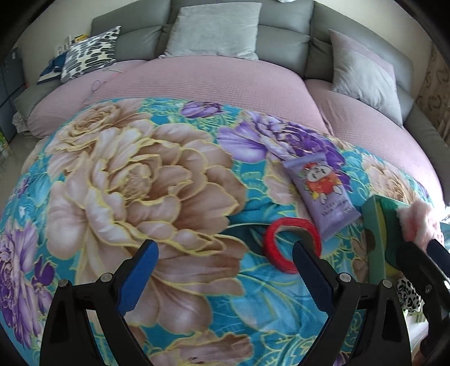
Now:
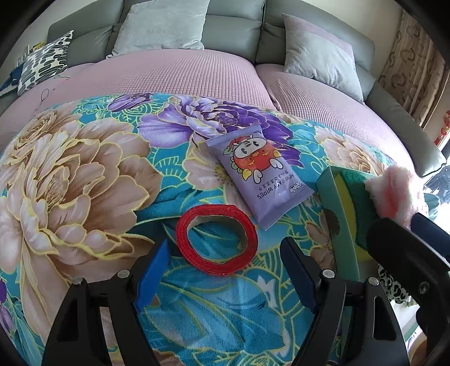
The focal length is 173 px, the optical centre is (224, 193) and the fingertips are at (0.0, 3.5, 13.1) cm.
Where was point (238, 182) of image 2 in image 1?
[308, 201]
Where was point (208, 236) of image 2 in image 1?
[284, 241]
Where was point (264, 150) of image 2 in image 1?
[329, 178]
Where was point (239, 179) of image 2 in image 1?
[309, 199]
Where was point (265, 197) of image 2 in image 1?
[327, 215]
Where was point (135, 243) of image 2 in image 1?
[227, 243]
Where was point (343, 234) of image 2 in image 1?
[377, 250]
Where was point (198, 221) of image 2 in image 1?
[280, 229]
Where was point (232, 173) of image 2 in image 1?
[303, 192]
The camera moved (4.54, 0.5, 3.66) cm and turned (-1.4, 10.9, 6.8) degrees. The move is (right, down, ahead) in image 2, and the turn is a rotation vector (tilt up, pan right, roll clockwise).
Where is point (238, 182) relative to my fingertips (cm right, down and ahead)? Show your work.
In image 1: (308, 201)
Lens distortion: too large to triangulate
Depth ≈ 15.1 cm
Right of the camera = (x − centre x) × depth ÷ focal length = (238 − 224) × 15.1 ÷ 173 = 1.2 cm
Down from the camera = (y − centre y) × depth ÷ focal length = (182 − 193) × 15.1 ÷ 173 = -1.0 cm
From the fingertips = (right, down, depth) − fingertips = (1.2, -1.0, 15.1) − (0.0, 3.5, 13.1) = (1.2, -4.5, 2.0) cm
Between the fingers? no
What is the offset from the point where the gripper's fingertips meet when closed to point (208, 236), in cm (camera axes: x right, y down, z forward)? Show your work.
In image 1: (284, 241)
Lens distortion: too large to triangulate
Depth ≈ 12.8 cm
Right of the camera = (x − centre x) × depth ÷ focal length = (208 − 224) × 12.8 ÷ 173 = -1.2 cm
Down from the camera = (y − centre y) × depth ÷ focal length = (236 − 193) × 12.8 ÷ 173 = 3.2 cm
From the fingertips = (right, down, depth) − fingertips = (-1.2, 3.2, 12.8) − (0.0, 3.5, 13.1) = (-1.2, -0.3, -0.3) cm
Between the fingers? yes
